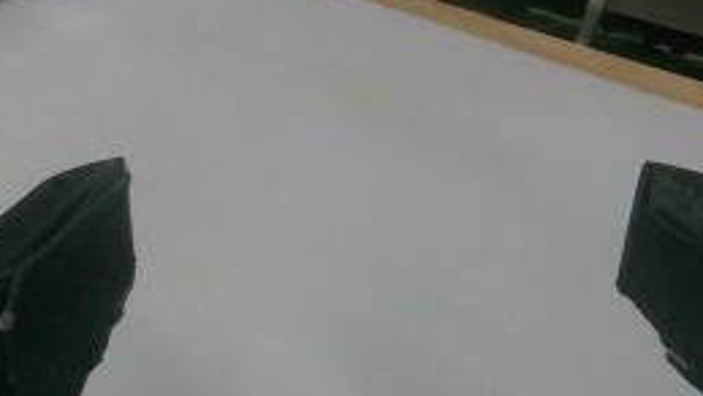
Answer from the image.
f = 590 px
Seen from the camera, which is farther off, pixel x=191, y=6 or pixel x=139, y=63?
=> Pixel x=191, y=6
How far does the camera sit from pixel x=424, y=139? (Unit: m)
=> 0.338m
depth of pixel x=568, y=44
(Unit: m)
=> 0.515m
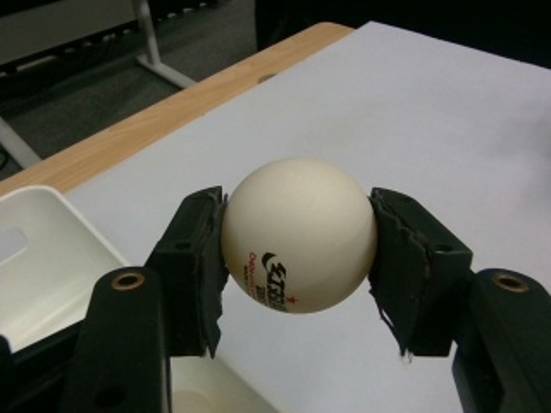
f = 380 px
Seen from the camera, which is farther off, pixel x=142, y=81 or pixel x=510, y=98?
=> Pixel x=142, y=81
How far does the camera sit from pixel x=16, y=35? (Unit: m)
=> 1.448m
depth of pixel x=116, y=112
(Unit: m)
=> 1.624m
